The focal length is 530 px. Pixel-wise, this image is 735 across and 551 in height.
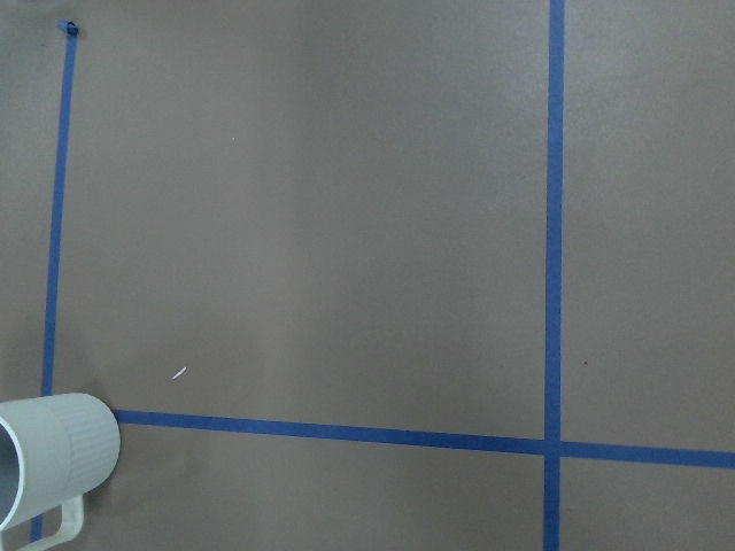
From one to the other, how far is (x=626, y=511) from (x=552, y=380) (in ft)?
0.304

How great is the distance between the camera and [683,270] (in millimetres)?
345

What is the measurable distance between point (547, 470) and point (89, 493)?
34.7cm

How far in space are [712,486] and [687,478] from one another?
15mm

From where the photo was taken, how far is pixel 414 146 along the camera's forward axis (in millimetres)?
388

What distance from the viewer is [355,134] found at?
1.305 ft

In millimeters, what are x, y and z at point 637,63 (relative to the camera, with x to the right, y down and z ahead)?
(184, -144, 362)

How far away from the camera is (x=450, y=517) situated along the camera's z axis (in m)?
0.361

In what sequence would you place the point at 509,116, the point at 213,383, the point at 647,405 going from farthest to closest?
the point at 213,383
the point at 509,116
the point at 647,405

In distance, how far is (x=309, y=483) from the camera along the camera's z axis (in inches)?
15.04

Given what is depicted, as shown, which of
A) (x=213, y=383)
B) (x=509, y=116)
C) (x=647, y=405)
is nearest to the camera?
(x=647, y=405)

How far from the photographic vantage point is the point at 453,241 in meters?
0.376

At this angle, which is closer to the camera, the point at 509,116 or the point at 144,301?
the point at 509,116

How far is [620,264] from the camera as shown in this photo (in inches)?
13.89

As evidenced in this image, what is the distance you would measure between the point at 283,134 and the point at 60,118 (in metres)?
0.204

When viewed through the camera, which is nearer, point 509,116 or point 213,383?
point 509,116

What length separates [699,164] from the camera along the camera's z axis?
1.143 ft

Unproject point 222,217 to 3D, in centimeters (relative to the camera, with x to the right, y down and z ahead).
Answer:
(-11.4, -4.4, 41.4)

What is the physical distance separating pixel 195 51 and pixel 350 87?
0.449 ft

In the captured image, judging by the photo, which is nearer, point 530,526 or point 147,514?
point 530,526

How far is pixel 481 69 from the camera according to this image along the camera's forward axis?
383mm

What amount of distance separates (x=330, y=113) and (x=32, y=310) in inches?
11.68

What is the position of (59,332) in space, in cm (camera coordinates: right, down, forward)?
(-25.4, 4.8, 43.5)
